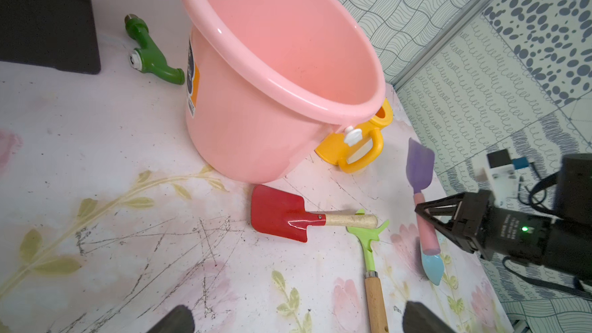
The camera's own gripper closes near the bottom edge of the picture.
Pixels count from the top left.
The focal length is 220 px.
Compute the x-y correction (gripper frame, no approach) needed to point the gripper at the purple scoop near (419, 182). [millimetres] 228 millimetres right, then 92 millimetres down
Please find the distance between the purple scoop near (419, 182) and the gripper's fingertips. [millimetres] Approximately 403 millimetres
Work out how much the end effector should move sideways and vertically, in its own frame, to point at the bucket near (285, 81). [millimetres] 9 millimetres left, then 80 millimetres up
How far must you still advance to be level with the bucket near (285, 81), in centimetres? Approximately 10.8 centimetres
